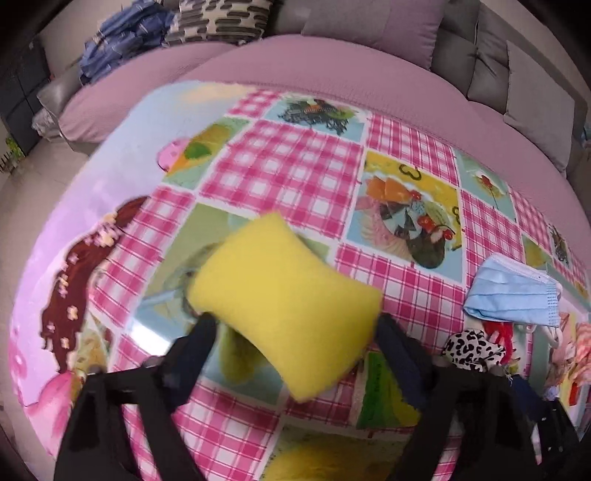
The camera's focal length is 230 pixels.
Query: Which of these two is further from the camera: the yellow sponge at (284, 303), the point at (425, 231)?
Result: point at (425, 231)
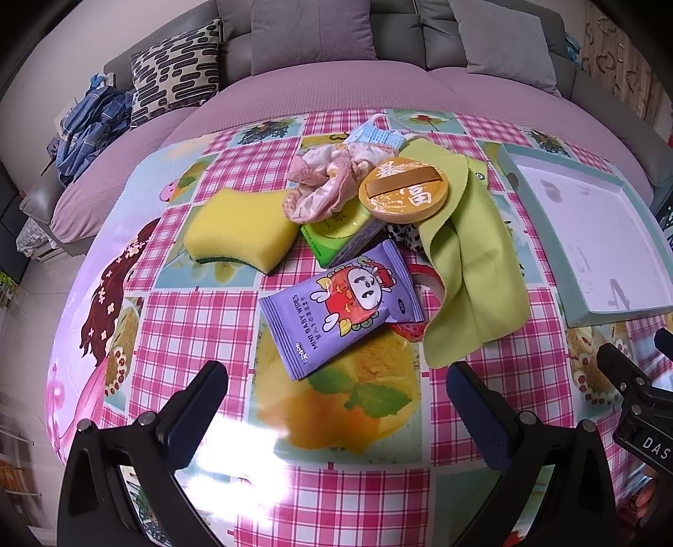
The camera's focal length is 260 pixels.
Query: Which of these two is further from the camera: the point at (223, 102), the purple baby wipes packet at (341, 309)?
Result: point at (223, 102)
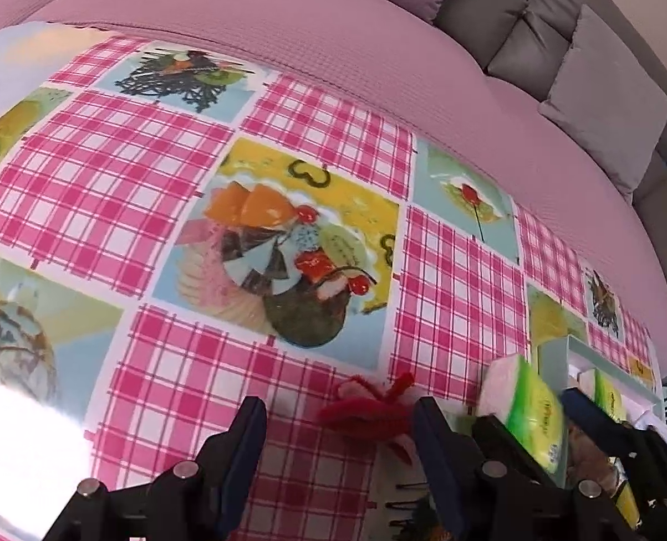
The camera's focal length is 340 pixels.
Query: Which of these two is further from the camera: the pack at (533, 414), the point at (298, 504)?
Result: pack at (533, 414)
